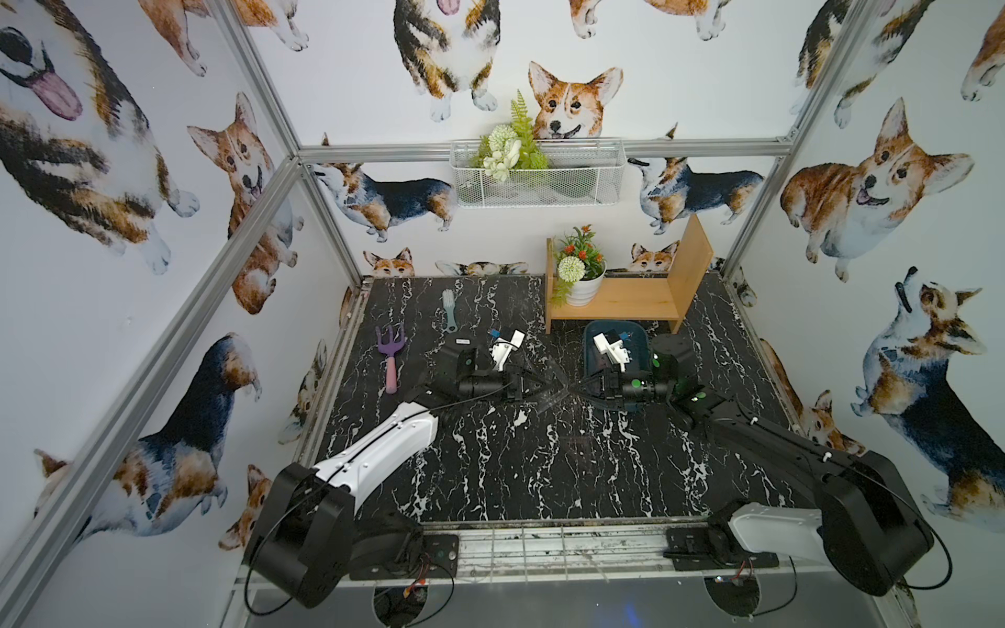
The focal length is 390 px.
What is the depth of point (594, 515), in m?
0.803
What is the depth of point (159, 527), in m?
0.581
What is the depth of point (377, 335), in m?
1.100
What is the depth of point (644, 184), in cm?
105.4
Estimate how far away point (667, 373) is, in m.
0.657
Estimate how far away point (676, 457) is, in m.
0.875
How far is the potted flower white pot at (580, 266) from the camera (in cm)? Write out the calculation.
True size ≈ 21.3 cm
Opposite edges: (579, 307), (581, 225)
Size in the image = √((581 - 579)² + (307 - 225)²) = 82 px
Distance = focal length × true size / size in the image = 390 × 21.3 / 82 = 101.3 cm
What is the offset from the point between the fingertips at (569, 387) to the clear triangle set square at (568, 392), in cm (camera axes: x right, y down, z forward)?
2.3, 6.0, 23.1
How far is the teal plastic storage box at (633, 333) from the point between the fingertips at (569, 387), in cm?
34.4
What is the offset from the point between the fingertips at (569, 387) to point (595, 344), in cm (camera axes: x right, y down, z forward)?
5.4, -8.0, 2.2
